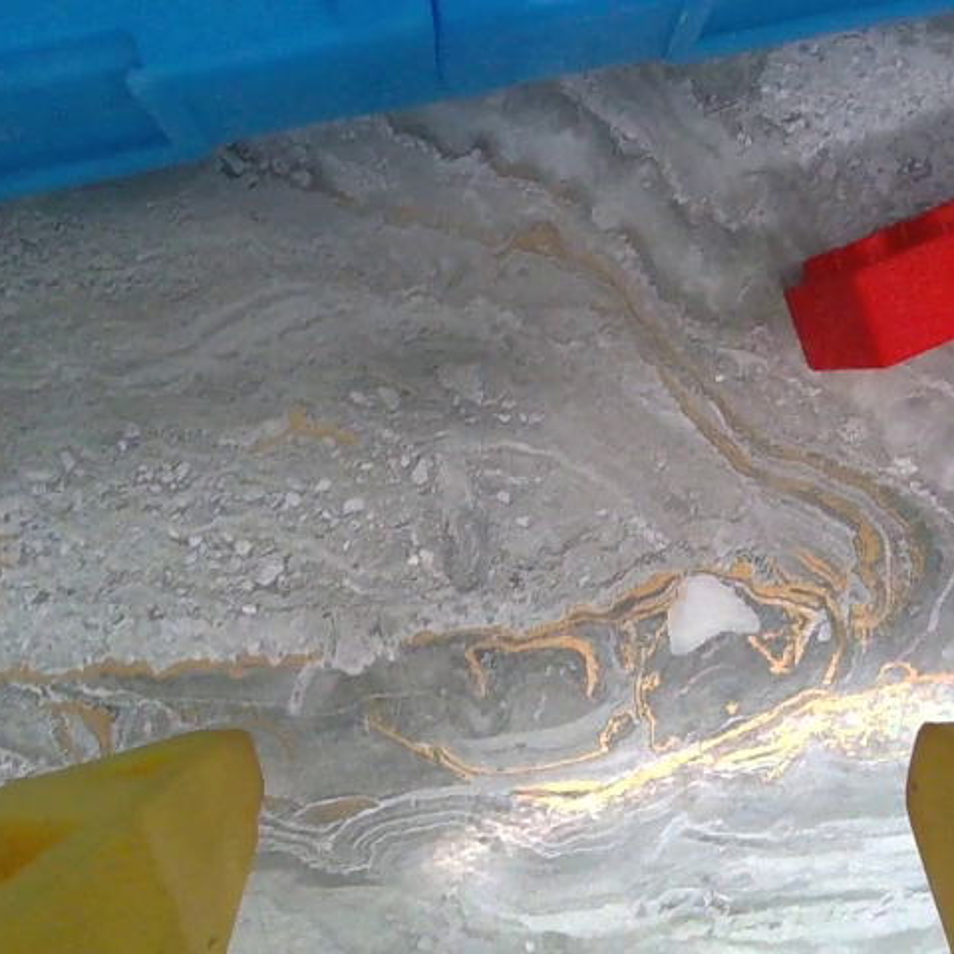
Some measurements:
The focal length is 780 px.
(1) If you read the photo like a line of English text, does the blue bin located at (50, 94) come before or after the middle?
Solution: before
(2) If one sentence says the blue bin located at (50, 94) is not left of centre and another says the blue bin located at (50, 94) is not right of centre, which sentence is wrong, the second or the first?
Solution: the first
